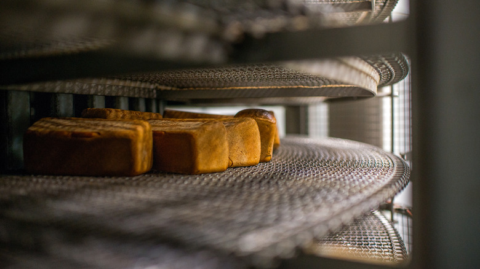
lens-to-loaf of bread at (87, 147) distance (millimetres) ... 625
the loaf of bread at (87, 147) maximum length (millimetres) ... 210
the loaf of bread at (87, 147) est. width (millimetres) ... 91
